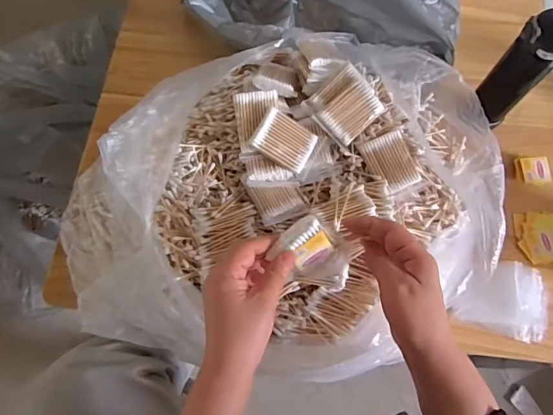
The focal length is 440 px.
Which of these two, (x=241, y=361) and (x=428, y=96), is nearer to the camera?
(x=241, y=361)

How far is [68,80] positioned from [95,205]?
2.240ft

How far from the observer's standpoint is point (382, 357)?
501 millimetres

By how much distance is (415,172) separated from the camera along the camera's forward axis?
569mm

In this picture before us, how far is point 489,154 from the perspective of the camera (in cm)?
48.7

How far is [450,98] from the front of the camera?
584 mm

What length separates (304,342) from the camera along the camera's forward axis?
0.534 metres

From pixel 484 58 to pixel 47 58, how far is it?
1.045 metres

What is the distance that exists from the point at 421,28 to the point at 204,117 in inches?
14.66

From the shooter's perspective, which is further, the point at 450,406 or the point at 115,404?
the point at 115,404

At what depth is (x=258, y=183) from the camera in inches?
21.68

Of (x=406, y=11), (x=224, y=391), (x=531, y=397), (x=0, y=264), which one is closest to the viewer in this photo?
(x=224, y=391)

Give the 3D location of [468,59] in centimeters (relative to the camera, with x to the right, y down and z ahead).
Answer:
(39.4, -30.3, 89.9)

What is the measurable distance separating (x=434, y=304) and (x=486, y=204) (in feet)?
0.517

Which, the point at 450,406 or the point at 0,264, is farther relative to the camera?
the point at 0,264

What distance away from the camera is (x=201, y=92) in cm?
57.7

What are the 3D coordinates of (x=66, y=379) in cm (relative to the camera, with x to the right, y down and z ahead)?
(-22.6, 18.5, 47.1)

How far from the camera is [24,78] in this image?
1.087m

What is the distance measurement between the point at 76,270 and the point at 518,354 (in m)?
0.627

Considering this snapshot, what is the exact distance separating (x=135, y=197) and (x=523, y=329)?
0.558 meters

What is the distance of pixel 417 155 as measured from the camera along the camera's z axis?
0.578m

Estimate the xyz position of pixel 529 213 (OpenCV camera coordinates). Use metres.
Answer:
(0.399, 0.010, 0.689)

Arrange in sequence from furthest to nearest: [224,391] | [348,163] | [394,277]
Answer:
[348,163] → [394,277] → [224,391]
